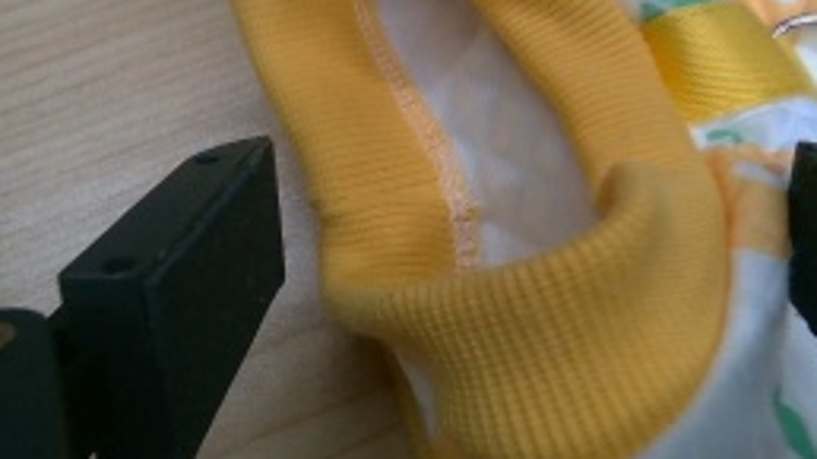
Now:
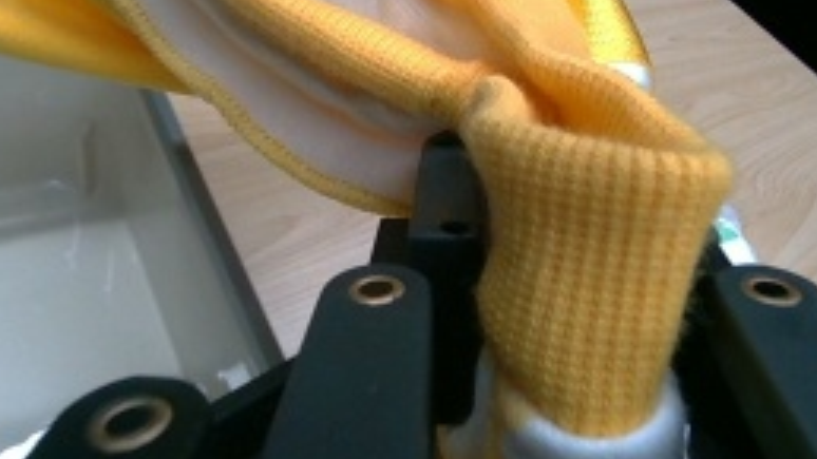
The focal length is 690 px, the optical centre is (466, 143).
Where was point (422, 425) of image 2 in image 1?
on the gripper
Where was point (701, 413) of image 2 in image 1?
on the gripper
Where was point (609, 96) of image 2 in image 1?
moved
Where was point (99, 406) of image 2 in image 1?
on the gripper
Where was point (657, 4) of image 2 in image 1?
out of view
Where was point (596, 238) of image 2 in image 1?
moved
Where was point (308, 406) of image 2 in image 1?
on the gripper
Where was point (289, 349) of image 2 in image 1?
out of view
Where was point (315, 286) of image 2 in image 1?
[23, 54]
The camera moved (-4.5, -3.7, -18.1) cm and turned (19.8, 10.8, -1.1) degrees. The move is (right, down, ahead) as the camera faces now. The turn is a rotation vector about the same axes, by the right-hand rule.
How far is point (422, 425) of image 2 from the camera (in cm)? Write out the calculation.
Same point in image 1: it moves with the camera, so can't triangulate
Depth by eye: about 5.4 cm
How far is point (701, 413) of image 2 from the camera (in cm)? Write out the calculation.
Same point in image 1: it moves with the camera, so can't triangulate
Depth by eye: about 7.4 cm
